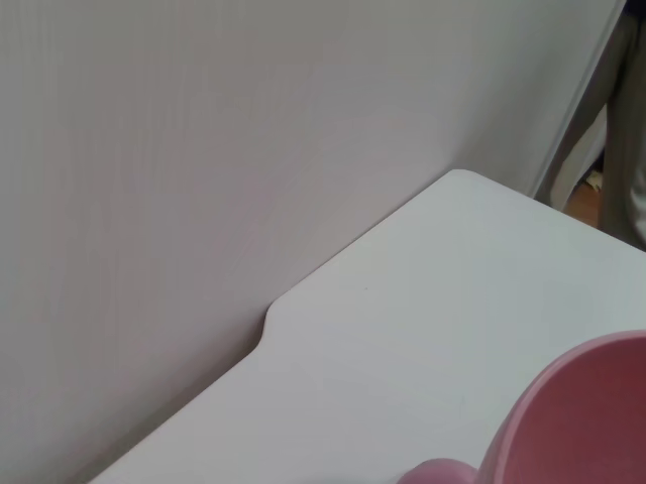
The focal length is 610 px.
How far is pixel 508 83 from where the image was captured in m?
0.792

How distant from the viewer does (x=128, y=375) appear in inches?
15.53

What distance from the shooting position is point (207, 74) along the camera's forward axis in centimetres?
31.8

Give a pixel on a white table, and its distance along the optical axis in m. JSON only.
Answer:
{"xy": [424, 301], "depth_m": 0.554}

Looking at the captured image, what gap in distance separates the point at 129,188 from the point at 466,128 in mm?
521

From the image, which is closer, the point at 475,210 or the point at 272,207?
the point at 272,207

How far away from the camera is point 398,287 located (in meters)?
0.564

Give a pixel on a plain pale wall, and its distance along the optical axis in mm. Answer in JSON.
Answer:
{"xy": [201, 151], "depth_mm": 345}

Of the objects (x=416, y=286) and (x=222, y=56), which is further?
(x=416, y=286)

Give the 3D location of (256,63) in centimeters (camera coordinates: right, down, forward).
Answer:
(-3.3, -10.3, 34.8)

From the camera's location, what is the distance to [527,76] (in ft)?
2.801

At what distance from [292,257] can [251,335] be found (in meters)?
0.074

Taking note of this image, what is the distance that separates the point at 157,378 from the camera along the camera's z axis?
426 millimetres

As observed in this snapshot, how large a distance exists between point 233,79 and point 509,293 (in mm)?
363

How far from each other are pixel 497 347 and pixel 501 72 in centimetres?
37.6

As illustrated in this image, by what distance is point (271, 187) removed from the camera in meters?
0.427

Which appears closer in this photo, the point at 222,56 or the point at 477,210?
the point at 222,56

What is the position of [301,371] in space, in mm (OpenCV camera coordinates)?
(-11, 96, 465)

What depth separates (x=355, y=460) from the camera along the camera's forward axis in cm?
41.2
